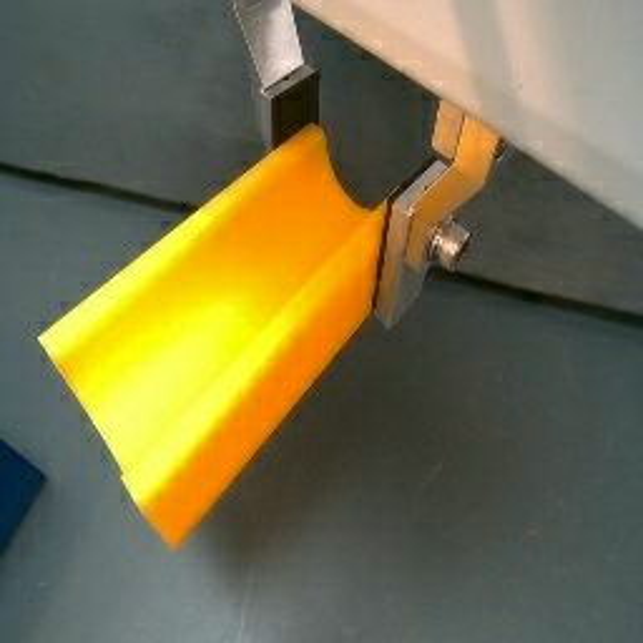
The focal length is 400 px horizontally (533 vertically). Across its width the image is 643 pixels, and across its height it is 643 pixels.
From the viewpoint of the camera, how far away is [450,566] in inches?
6.51

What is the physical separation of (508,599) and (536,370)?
0.091m

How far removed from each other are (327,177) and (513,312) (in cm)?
14.0

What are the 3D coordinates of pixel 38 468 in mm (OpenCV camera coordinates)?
(-129, 51, 183)

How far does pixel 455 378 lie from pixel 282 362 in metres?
0.132

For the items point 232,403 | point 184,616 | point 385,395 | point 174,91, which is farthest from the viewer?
point 174,91

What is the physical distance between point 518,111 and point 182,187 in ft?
0.734

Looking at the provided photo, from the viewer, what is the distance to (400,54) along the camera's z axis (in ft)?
0.249

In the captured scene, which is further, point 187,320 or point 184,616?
point 184,616

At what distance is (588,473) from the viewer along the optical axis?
0.184 m

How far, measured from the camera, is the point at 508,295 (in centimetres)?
23.0

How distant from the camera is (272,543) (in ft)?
0.555

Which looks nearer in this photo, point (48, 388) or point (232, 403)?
point (232, 403)

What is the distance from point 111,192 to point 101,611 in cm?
19.8

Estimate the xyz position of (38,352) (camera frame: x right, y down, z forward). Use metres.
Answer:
(-0.149, 0.012, 0.211)

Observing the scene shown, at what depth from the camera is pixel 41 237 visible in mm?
249

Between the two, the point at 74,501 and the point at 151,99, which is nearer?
the point at 74,501

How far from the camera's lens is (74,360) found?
0.099 meters

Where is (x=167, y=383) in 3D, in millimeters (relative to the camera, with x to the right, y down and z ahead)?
(-39, 12, 104)

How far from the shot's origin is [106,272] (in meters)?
0.236

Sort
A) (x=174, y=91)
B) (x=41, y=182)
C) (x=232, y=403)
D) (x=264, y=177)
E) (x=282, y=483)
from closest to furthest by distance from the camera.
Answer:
(x=232, y=403) < (x=264, y=177) < (x=282, y=483) < (x=174, y=91) < (x=41, y=182)

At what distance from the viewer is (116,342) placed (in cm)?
10.3

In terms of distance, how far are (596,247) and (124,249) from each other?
0.274 m
